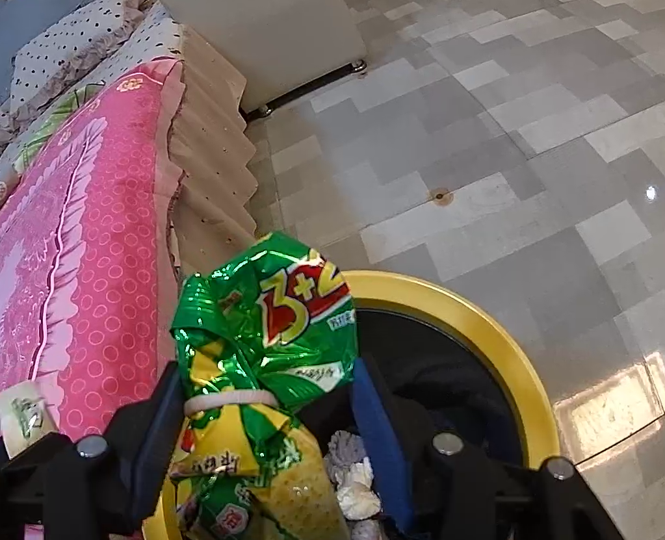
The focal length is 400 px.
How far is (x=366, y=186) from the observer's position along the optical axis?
942mm

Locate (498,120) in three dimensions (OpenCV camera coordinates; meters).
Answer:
(0.426, -0.365, 0.888)

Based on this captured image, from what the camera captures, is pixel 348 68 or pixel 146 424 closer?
pixel 146 424

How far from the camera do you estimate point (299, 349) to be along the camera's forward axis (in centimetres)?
12.0

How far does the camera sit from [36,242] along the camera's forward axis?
0.413 metres

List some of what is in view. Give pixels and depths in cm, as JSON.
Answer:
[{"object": "green snack bag", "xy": [268, 347], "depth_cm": 11.8}]

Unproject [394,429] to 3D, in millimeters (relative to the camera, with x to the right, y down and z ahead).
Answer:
(14, 35, 83)

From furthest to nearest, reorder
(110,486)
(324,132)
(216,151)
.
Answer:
(324,132)
(216,151)
(110,486)

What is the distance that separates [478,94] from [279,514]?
3.608 feet

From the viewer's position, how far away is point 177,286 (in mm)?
403

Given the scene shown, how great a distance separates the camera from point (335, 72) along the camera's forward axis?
1245 mm

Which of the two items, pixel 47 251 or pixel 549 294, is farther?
pixel 549 294

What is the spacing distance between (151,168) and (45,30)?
179.3cm

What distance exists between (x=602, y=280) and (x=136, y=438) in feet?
2.527

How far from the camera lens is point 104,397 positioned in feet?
0.875

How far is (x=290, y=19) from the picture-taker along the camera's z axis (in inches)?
39.72

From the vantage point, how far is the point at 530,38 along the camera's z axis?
99.9 centimetres

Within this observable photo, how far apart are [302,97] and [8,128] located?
4.506 feet
